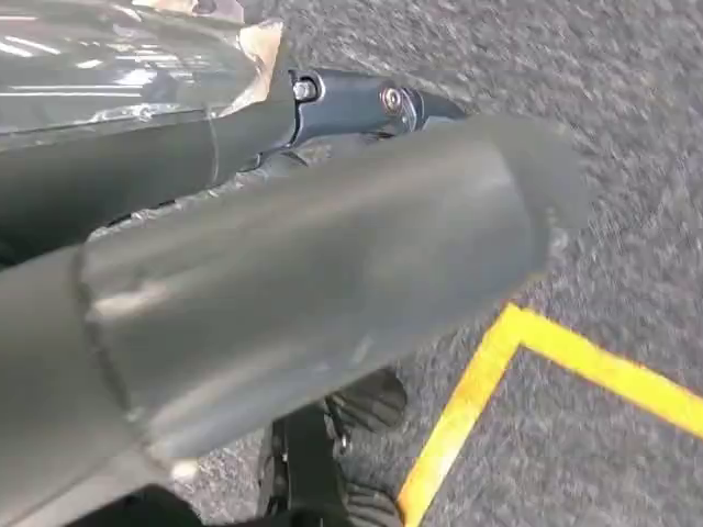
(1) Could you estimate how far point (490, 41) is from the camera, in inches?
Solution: approximately 7.3 inches
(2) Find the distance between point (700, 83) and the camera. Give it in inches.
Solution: approximately 6.5 inches
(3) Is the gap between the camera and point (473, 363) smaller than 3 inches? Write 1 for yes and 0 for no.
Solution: 0
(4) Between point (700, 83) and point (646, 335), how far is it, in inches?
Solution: approximately 3.7 inches
